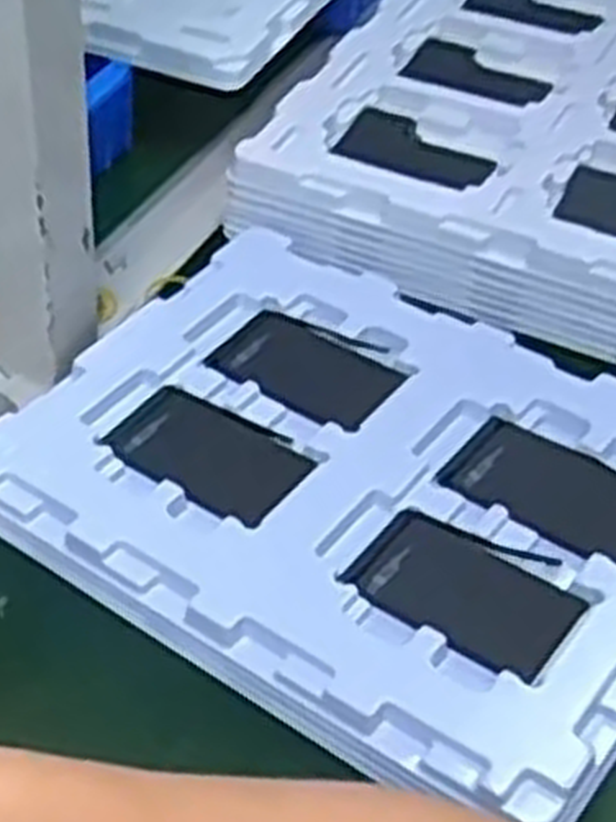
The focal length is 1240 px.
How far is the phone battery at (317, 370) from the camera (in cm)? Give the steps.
Edge pixels: (236, 331), (380, 406)
Physical span ≈ 7.4 cm
Apparent span = sqrt((380 - 236)^2 + (406 - 331)^2) = 162 px
Distance = focal length * physical span / apparent span = 1240 * 7.4 / 162 = 56.6 cm
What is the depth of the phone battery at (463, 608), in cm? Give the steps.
Edge pixels: (373, 541), (558, 648)
Physical span ≈ 8.2 cm
Apparent span = sqrt((558 - 373)^2 + (648 - 541)^2) = 214 px
Distance = focal length * physical span / apparent span = 1240 * 8.2 / 214 = 47.5 cm
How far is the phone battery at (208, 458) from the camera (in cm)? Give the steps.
Edge pixels: (131, 412), (285, 498)
Physical span ≈ 7.5 cm
Apparent span = sqrt((285 - 131)^2 + (498 - 412)^2) = 176 px
Distance = focal length * physical span / apparent span = 1240 * 7.5 / 176 = 52.8 cm
